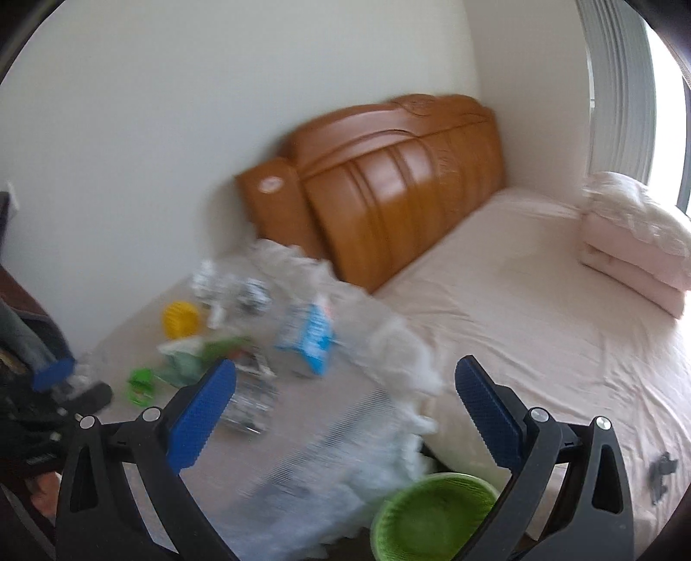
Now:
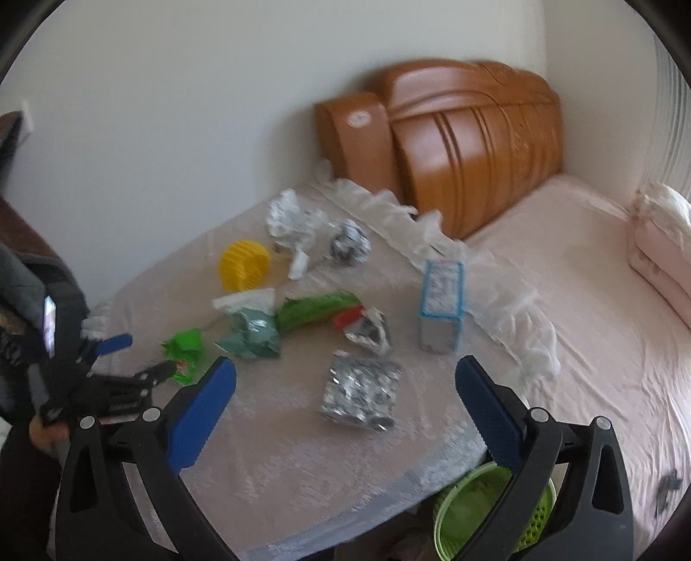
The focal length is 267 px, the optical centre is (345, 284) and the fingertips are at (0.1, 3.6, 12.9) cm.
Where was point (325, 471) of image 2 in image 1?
[223, 464]
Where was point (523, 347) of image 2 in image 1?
[383, 368]
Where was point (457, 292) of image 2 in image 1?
[305, 328]
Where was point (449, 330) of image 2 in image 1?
[300, 359]
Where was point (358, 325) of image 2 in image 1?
[245, 360]
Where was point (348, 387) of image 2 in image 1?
[239, 403]
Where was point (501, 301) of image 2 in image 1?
[368, 330]
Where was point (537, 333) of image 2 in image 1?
[400, 355]
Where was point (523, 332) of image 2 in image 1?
[387, 355]
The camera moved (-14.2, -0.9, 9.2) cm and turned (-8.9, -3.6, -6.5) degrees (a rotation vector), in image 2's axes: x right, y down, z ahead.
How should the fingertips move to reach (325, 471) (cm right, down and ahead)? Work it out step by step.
In image 1: (223, 464)
Lens distortion: too large to triangulate
Estimated depth ≈ 20.8 cm
Right of the camera ≈ -1.9 cm
Down from the camera ≈ 17.7 cm
From the fingertips = (right, down, depth) - fingertips = (-1.9, 17.7, 20.8) - (0.1, 3.6, 12.9) = (-2.0, 14.1, 7.9) cm
Between the fingers? no
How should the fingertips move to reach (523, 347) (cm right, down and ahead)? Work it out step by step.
In image 1: (383, 368)
Lens distortion: too large to triangulate
Estimated depth ≈ 24.9 cm
Right of the camera ≈ 20.3 cm
Down from the camera ≈ 7.1 cm
From the fingertips = (right, down, depth) - fingertips = (20.3, 7.1, 24.9) - (0.1, 3.6, 12.9) = (20.2, 3.5, 12.0) cm
Between the fingers? no
